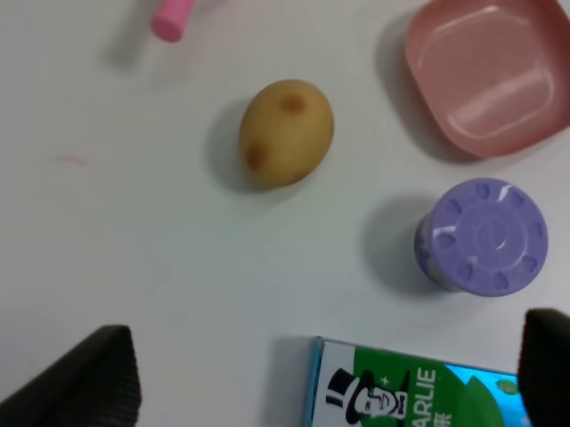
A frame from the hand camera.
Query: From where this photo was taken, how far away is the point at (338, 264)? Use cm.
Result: 38.3 cm
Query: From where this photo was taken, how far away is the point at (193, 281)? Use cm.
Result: 37.5 cm
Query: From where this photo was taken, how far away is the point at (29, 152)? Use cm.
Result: 39.2 cm
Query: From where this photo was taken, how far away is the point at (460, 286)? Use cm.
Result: 32.5 cm
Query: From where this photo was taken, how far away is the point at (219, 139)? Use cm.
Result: 40.1 cm
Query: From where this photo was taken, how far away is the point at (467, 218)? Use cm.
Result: 33.1 cm
